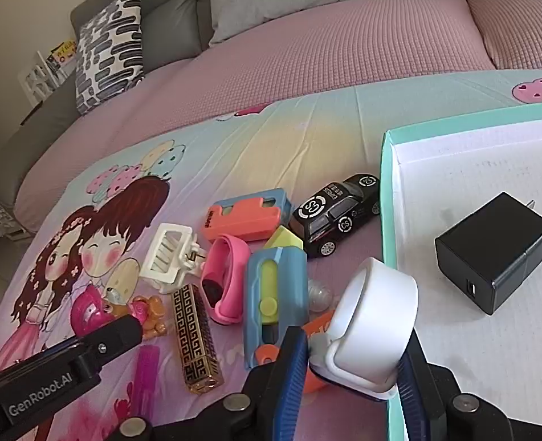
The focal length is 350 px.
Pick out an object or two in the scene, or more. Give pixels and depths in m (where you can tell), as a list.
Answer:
- black toy car [338,210]: 0.217 m
- tray [389,207]: 0.193 m
- ribbed mauve mattress [341,48]: 0.467 m
- white band [375,319]
- black charger [494,250]: 0.136 m

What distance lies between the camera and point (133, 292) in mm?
303

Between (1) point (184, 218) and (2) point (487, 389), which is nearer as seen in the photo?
(2) point (487, 389)

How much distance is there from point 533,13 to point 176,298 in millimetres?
588

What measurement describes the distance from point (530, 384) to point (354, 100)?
0.300 metres

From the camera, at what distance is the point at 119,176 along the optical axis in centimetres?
49.0

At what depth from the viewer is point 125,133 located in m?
0.681

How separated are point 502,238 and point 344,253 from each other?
0.337ft

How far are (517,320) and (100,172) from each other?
1.987 feet

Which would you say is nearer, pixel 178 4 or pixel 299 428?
pixel 299 428

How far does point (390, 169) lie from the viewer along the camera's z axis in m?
0.213

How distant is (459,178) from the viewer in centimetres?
20.9

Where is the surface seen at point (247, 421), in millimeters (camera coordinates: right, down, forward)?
(-8, 46, 72)

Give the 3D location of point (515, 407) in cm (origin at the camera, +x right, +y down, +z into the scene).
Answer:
(10.4, 8.3, 11.0)

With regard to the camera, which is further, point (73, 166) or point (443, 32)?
point (73, 166)

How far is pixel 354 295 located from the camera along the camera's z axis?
0.106m

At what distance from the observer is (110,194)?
461 mm

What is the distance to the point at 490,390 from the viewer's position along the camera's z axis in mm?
122
